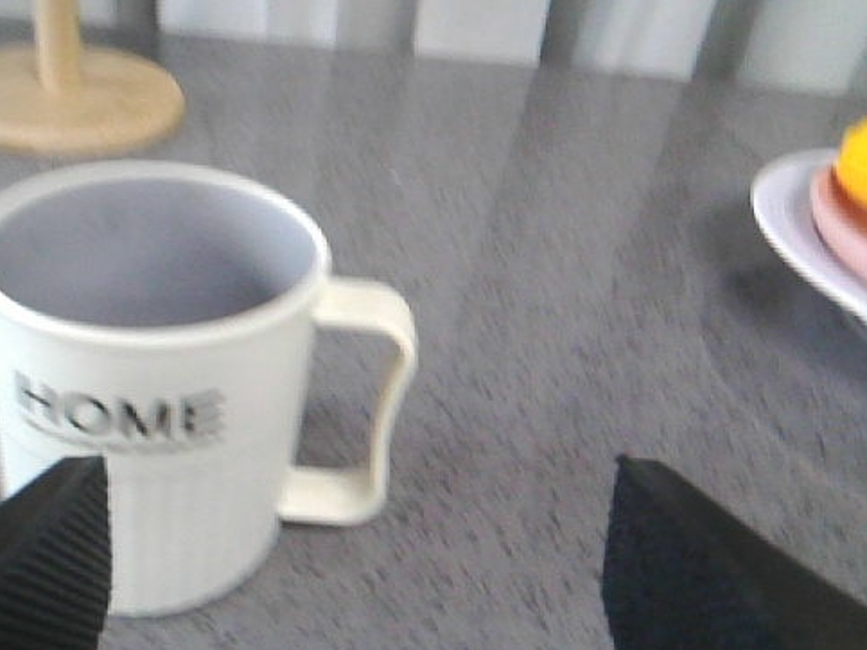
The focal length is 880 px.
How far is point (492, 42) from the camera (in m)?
0.652
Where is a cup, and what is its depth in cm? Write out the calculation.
Location: (153, 297)
Opposite edges: (165, 162), (236, 585)
Apparent span = √((236 − 165)² + (585 − 162)²) = 429 px
Physical span ≈ 11.9 cm
Distance from the camera = focal length × physical span / apparent span = 880 × 11.9 / 429 = 24.4 cm
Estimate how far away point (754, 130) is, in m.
0.601
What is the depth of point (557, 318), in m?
0.382
